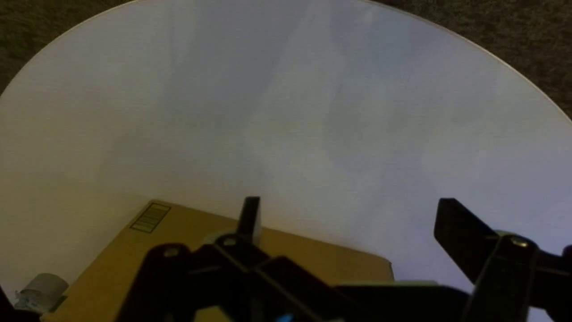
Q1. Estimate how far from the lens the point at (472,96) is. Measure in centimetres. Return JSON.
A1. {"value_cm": 45.3}

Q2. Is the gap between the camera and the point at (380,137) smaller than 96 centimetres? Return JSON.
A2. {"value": true}

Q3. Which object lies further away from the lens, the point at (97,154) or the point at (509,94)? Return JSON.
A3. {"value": "point at (97,154)"}

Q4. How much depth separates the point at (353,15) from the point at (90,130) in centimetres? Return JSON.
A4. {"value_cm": 15.4}

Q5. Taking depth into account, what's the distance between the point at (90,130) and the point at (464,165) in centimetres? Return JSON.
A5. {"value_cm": 63.3}

